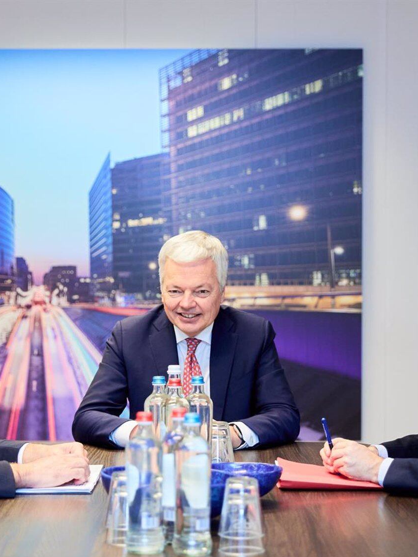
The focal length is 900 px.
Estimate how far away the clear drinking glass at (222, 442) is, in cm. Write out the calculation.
Edges: (219, 421), (223, 462)
Actual size: about 10.3 cm
Size in the image = sqrt((223 - 219)^2 + (462 - 421)^2) = 41 px
Depth = focal length * actual size / size in the image = 900 * 10.3 / 41 = 226.1 cm
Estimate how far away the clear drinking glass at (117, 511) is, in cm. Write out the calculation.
Edges: (121, 467), (120, 547)
Actual size: about 14.7 cm
Size in the image = sqrt((121 - 120)^2 + (547 - 467)^2) = 80 px
Depth = focal length * actual size / size in the image = 900 * 14.7 / 80 = 165.4 cm
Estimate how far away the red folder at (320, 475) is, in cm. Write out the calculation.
Edges: (277, 466), (380, 486)
Actual size: about 24.5 cm
Size in the image = sqrt((380 - 277)^2 + (486 - 466)^2) = 105 px
Depth = focal length * actual size / size in the image = 900 * 24.5 / 105 = 210.0 cm
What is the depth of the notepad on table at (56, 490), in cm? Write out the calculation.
Edges: (18, 494), (103, 466)
Actual size: about 20.5 cm
Size in the image = sqrt((103 - 18)^2 + (494 - 466)^2) = 89 px
Depth = focal length * actual size / size in the image = 900 * 20.5 / 89 = 207.3 cm
